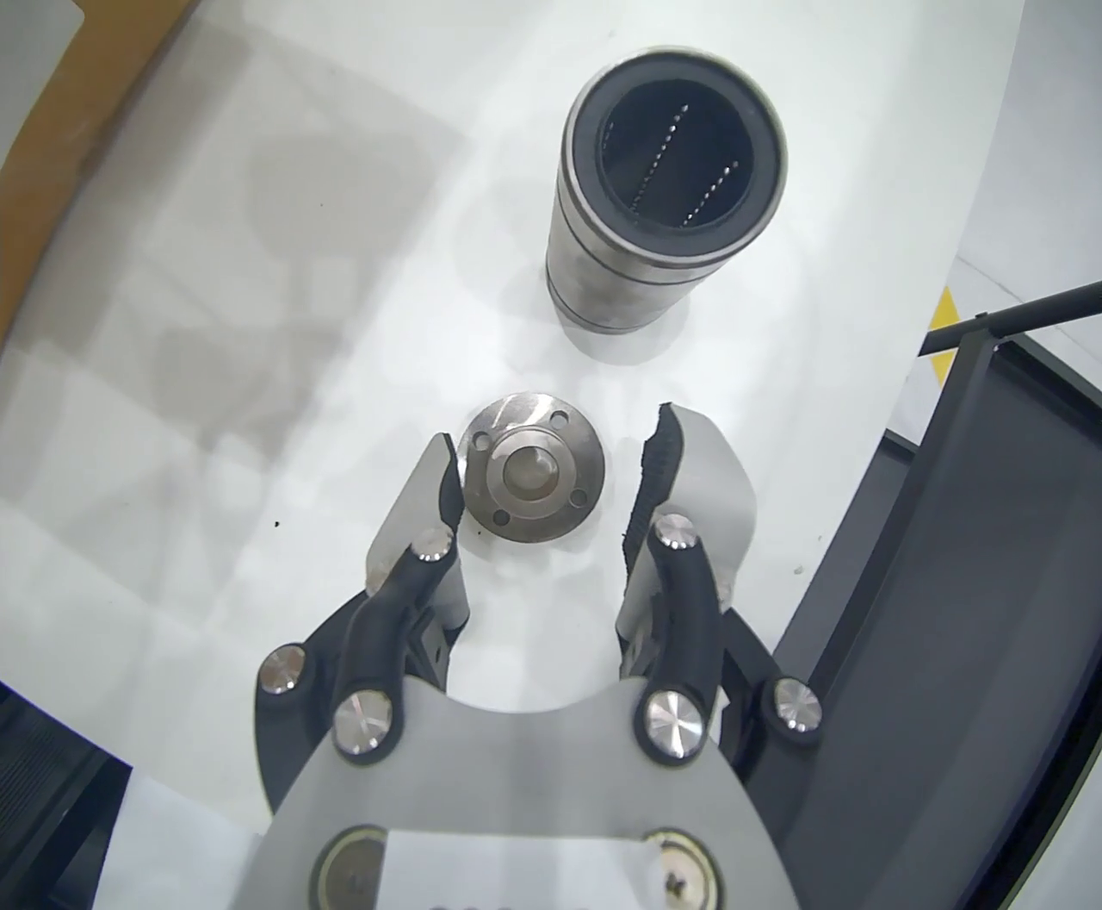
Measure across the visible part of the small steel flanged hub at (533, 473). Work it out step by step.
Real size ~ 5.1 cm
Opposite edges: (524, 392), (541, 540)
Size in pixels = sqrt((541 - 524)**2 + (540 - 392)**2) = 149 px
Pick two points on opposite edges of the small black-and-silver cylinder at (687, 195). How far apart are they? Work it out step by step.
Real size ~ 4.9 cm
Opposite edges: (557, 178), (776, 208)
Size in pixels = sqrt((776 - 557)**2 + (208 - 178)**2) = 221 px
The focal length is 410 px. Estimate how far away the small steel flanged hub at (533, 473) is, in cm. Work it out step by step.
Depth = focal length * real size / size in pixels = 410 * 5.1 / 149 = 14.0 cm
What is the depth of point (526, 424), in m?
0.139
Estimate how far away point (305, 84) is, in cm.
15.3
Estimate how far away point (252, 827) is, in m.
0.166
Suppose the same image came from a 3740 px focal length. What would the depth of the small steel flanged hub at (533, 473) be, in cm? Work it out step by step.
Depth = focal length * real size / size in pixels = 3740 * 5.1 / 149 = 128.0 cm
